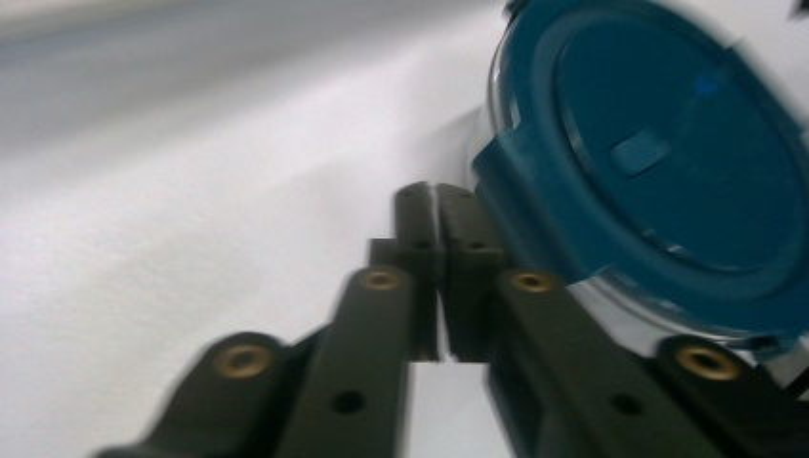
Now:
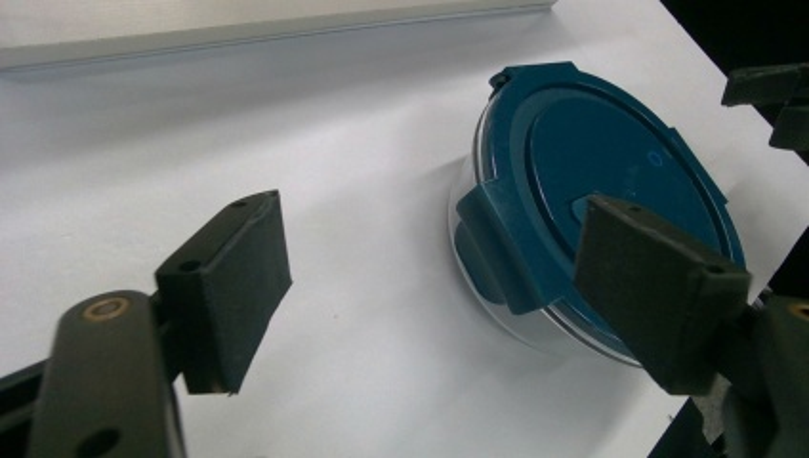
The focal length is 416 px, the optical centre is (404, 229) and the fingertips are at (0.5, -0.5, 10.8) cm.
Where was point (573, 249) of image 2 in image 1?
[618, 205]
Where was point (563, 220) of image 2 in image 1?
[604, 171]
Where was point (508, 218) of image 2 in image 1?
[534, 173]
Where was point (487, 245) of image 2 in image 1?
[510, 207]
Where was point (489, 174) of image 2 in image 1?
[508, 122]
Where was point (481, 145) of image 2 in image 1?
[498, 88]
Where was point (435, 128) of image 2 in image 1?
[446, 76]
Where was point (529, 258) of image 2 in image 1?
[563, 220]
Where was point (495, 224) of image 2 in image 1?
[517, 181]
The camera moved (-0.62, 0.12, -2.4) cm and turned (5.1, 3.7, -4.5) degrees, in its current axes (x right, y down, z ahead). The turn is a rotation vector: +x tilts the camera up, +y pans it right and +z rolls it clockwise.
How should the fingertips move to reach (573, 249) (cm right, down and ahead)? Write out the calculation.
In image 1: (618, 205)
Lens distortion: small, but the point shifts too little to triangulate reliably
Estimated depth ≈ 15.6 cm
Right of the camera = (x − centre x) × depth ÷ focal length = (573 − 404) × 15.6 ÷ 416 = 6.3 cm
Down from the camera = (y − centre y) × depth ÷ focal length = (249 − 229) × 15.6 ÷ 416 = 0.8 cm
Offset = (right, down, depth) − fingertips = (6.3, 0.8, 15.6) − (0.5, -0.5, 10.8) = (5.8, 1.3, 4.8) cm
If I closed now, would that point be between the fingertips? no
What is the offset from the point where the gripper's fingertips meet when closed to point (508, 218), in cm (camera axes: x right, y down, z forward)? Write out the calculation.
In image 1: (534, 173)
Lens distortion: small
With the camera's turn undone = (534, 173) rotated by (-5.1, -3.7, 4.5) degrees = (507, 220)
Disparity in y = 220 − 218 = 2 px, too small to triangulate
Estimated depth ≈ 14.9 cm
Right of the camera = (x − centre x) × depth ÷ focal length = (508 − 404) × 14.9 ÷ 416 = 3.7 cm
Down from the camera = (y − centre y) × depth ÷ focal length = (218 − 229) × 14.9 ÷ 416 = -0.4 cm
Offset = (right, down, depth) − fingertips = (3.7, -0.4, 14.9) − (0.5, -0.5, 10.8) = (3.2, 0.1, 4.1) cm
If I closed now, would that point be between the fingertips? no
